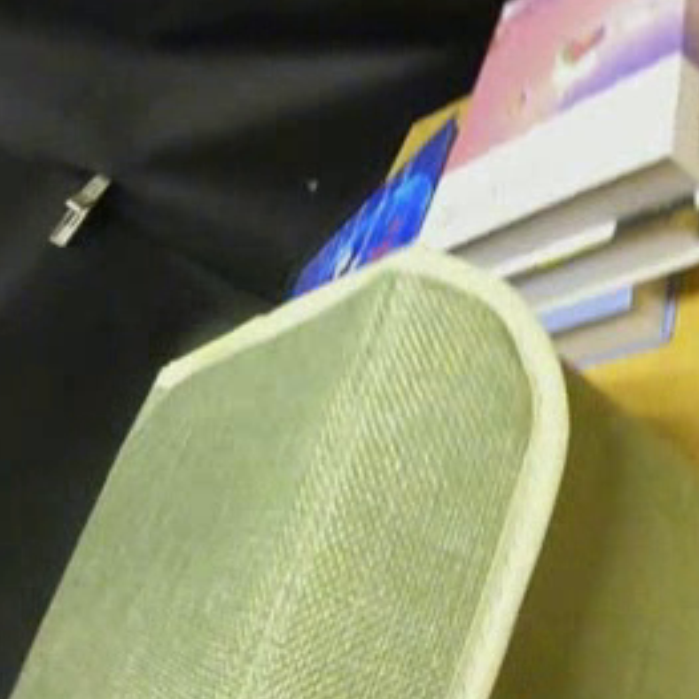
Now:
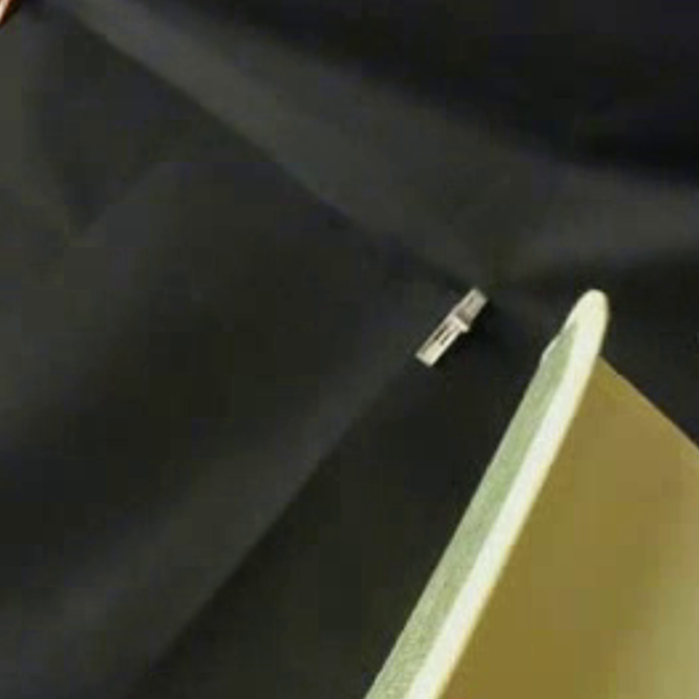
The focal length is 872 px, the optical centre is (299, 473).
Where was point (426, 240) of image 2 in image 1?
[56, 142]
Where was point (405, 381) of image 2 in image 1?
[43, 263]
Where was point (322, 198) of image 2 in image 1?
out of view
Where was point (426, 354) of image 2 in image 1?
[59, 237]
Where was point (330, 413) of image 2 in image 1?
out of view
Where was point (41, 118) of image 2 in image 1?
out of view
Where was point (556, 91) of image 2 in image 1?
[109, 0]
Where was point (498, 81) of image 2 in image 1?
[64, 0]
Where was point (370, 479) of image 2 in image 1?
[15, 357]
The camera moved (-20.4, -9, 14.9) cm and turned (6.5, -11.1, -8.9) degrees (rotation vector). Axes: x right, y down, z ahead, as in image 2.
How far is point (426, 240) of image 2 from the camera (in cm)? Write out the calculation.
In image 1: (56, 142)
Lens distortion: too large to triangulate
Depth ≈ 100.6 cm
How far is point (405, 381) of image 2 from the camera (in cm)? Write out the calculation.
In image 1: (43, 263)
Lens distortion: too large to triangulate
Depth ≈ 97.9 cm
